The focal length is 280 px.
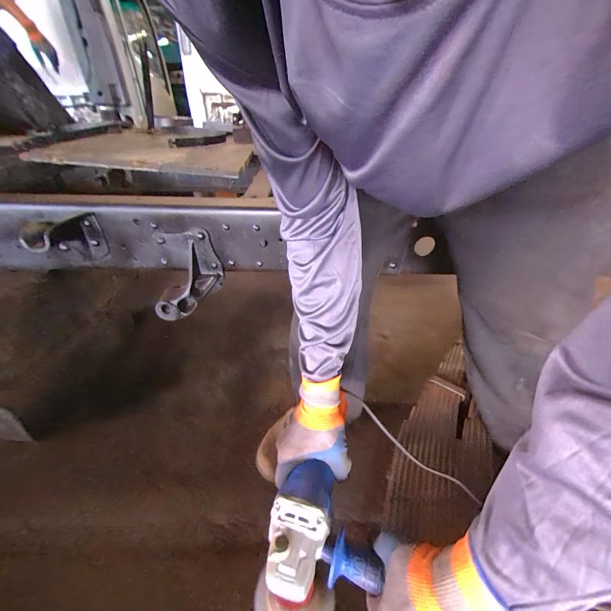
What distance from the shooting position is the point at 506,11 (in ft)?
0.388

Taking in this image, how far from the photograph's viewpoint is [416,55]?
127mm

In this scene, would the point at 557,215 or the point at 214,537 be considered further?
the point at 214,537

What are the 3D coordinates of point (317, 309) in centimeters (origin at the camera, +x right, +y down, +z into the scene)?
(1.6, 0.5, 35.4)

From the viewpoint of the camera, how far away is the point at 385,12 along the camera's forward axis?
11.7cm

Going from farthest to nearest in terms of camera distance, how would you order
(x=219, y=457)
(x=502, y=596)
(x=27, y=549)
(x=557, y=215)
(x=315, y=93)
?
(x=219, y=457) → (x=27, y=549) → (x=557, y=215) → (x=502, y=596) → (x=315, y=93)

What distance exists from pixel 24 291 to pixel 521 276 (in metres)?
1.008

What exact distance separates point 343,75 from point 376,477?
2.449ft

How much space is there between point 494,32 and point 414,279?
3.590ft

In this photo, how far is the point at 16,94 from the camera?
5.279 feet

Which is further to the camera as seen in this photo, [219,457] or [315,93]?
[219,457]

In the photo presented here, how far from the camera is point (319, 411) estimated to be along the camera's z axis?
36.0 centimetres

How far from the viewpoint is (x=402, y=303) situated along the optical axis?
3.679 ft

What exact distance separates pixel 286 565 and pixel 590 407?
0.996ft

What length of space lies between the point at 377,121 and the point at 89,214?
0.782 metres

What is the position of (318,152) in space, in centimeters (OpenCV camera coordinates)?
(1.2, -14.3, 26.1)

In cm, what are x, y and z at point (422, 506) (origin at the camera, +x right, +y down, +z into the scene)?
(22.4, 38.4, 53.1)

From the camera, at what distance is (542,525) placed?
0.568ft

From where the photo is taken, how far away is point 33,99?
168.9 centimetres

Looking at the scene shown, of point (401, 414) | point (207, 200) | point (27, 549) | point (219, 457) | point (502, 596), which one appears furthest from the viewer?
point (207, 200)

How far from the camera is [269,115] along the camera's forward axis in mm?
234

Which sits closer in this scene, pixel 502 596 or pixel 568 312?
pixel 502 596

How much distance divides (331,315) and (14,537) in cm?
70.6
